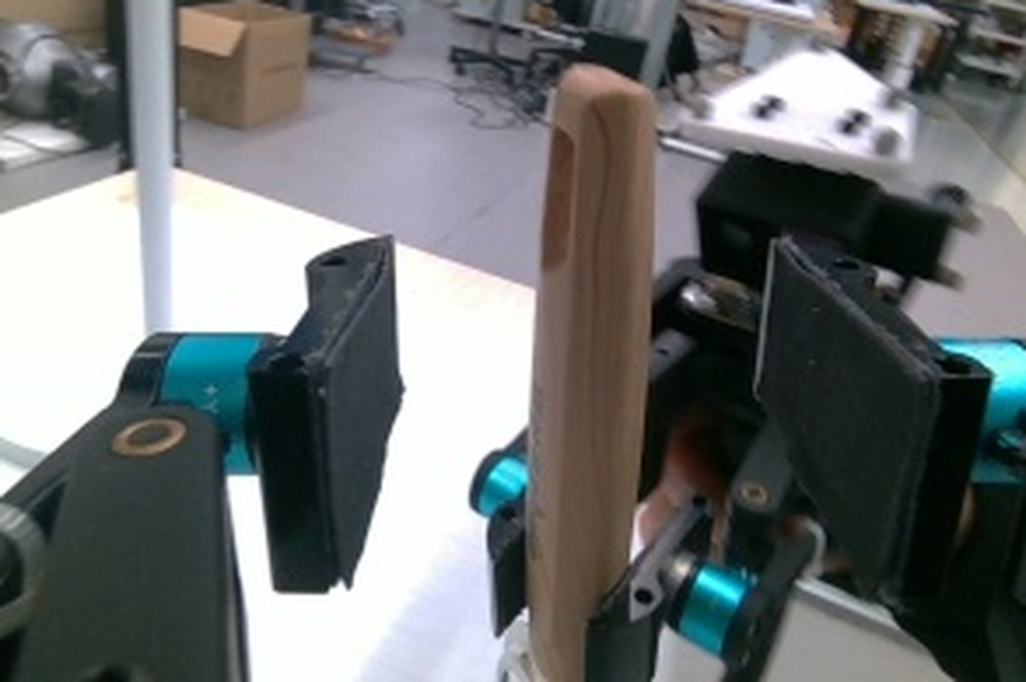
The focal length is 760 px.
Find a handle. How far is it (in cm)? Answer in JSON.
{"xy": [590, 368], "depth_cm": 11.5}
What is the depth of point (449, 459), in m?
0.44
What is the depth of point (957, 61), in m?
4.54
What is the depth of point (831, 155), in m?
0.17
